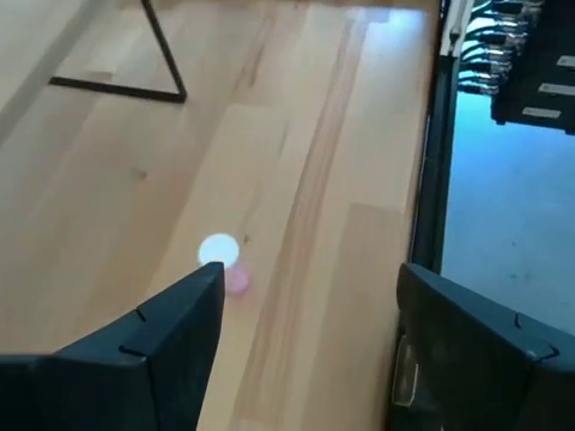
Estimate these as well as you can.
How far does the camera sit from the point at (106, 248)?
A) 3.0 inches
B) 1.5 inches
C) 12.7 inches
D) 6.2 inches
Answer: C)
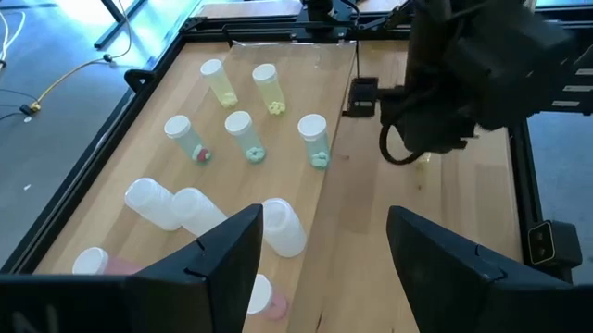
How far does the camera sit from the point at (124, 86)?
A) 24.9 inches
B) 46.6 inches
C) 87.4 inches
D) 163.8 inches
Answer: C)
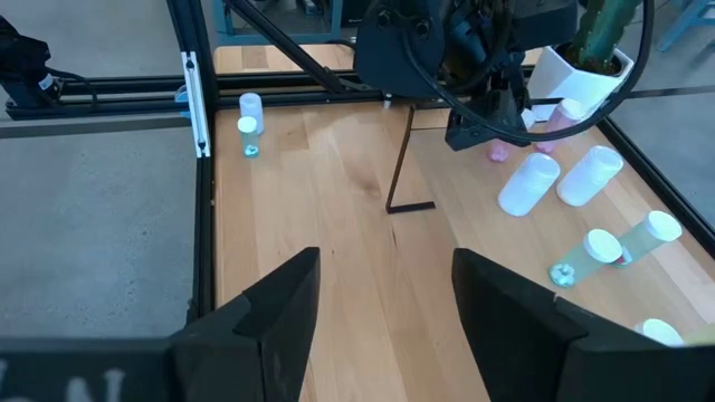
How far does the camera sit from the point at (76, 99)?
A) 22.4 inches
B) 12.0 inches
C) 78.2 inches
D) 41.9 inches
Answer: A)
